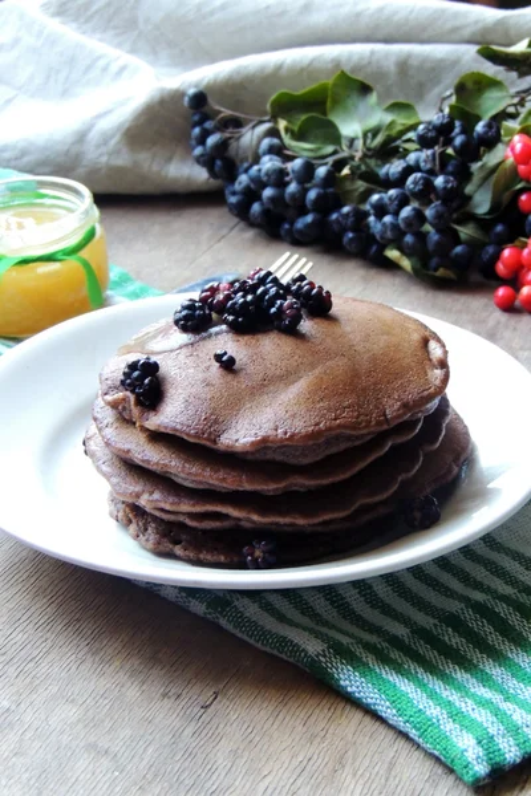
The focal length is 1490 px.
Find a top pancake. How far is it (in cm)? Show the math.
Location: (287, 380)
Opposite edges: (104, 396), (446, 364)
Size in pixels = sqrt((446 - 104)**2 + (396 - 364)**2) = 343 px
True size ~ 11.8 cm
Depth = focal length * true size / size in pixels = 1490 * 11.8 / 343 = 51.3 cm
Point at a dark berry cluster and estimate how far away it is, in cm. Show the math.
Location: (384, 214)
Opposite edges: (195, 158), (519, 224)
Size in pixels = sqrt((519 - 195)**2 + (224 - 158)**2) = 331 px
True size ~ 17.0 cm
Depth = focal length * true size / size in pixels = 1490 * 17.0 / 331 = 76.5 cm
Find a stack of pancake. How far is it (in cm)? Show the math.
Location: (279, 437)
Opposite edges: (96, 466), (449, 405)
Size in pixels = sqrt((449 - 96)**2 + (466 - 405)**2) = 358 px
True size ~ 12.1 cm
Depth = focal length * true size / size in pixels = 1490 * 12.1 / 358 = 50.4 cm
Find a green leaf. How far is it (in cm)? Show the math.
Location: (418, 268)
Opposite edges: (384, 252), (458, 280)
Size in pixels = sqrt((458 - 384)**2 + (280 - 252)**2) = 79 px
True size ~ 4.1 cm
Depth = focal length * true size / size in pixels = 1490 * 4.1 / 79 = 77.3 cm
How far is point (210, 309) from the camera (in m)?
0.54
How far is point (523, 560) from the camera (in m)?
0.52
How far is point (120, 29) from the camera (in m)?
0.93
